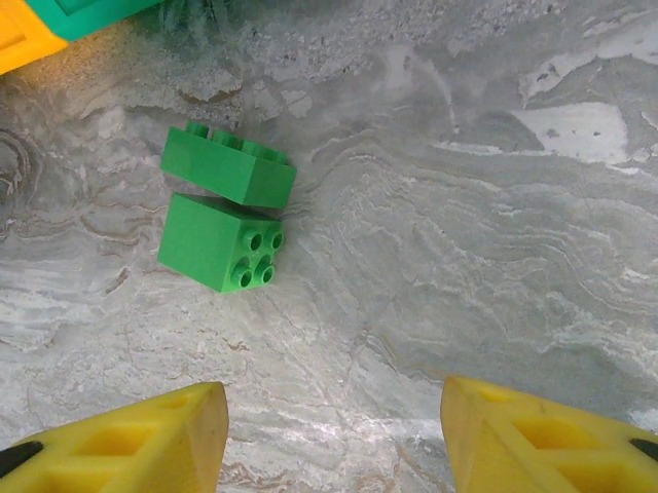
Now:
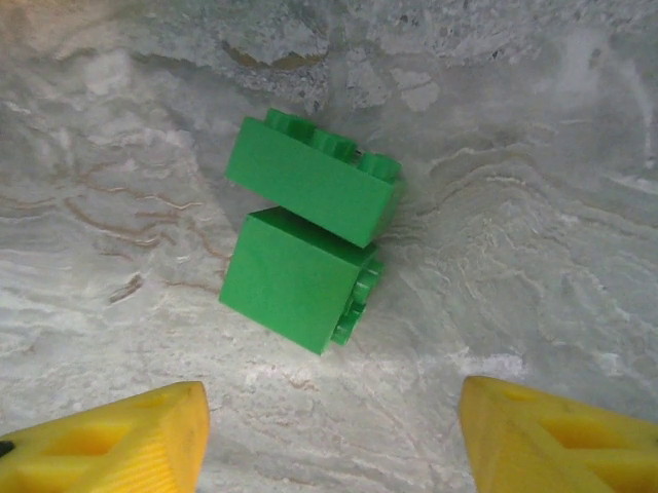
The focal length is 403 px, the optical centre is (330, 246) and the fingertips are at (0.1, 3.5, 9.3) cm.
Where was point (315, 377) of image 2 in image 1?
[246, 338]
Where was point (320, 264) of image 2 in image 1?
[216, 221]
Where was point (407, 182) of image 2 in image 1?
[297, 169]
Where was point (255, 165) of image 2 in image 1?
[177, 158]
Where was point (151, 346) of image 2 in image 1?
[133, 327]
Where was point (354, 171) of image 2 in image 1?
[235, 151]
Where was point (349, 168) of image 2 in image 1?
[232, 150]
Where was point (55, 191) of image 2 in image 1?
[75, 211]
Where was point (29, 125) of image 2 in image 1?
[62, 166]
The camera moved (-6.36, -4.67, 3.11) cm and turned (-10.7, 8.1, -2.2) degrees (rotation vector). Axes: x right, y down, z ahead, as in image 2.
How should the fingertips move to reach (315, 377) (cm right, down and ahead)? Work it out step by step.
In image 1: (246, 338)
Lens distortion: small
With the camera's turn undone = (246, 338) rotated by (10.7, -8.1, 2.2) degrees = (185, 259)
Disparity in x = 185 - 315 = -130 px
Pixels from centre = 185 - 330 = -145 px
Depth = (focal length · move right - pixels from centre · move ahead) / disparity = (403 · (-6.36) - (-145) · 3.11) / (-130) = (-2563.08 - (-450.95)) / (-130) = -2112.13 / (-130) = 16.2 cm
Right of the camera = (x - centre x) · depth / focal length = (315 - 330) · 16.2 / 403 = -0.6 cm
Down from the camera = (y - centre y) · depth / focal length = (377 - 246) · 16.2 / 403 = 5.3 cm
Offset = (right, down, depth) - fingertips = (-0.6, 5.3, 16.2) - (0.1, 3.5, 9.3) = (-0.7, 1.8, 6.9) cm
Between the fingers? no
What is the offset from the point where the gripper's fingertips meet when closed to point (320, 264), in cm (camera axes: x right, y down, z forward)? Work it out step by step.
In image 1: (216, 221)
Lens distortion: small
With the camera's turn undone = (216, 221) rotated by (10.7, -8.1, 2.2) degrees = (149, 134)
Disparity in x = 149 - 320 = -171 px
Pixels from centre = 149 - 330 = -181 px
Depth = (focal length · move right - pixels from centre · move ahead) / disparity = (403 · (-6.36) - (-181) · 3.11) / (-171) = (-2563.08 - (-562.91)) / (-171) = -2000.17 / (-171) = 11.7 cm
Right of the camera = (x - centre x) · depth / focal length = (320 - 330) · 11.7 / 403 = -0.3 cm
Down from the camera = (y - centre y) · depth / focal length = (264 - 246) · 11.7 / 403 = 0.5 cm
Offset = (right, down, depth) - fingertips = (-0.3, 0.5, 11.7) - (0.1, 3.5, 9.3) = (-0.4, -3.0, 2.4) cm
Between the fingers? no
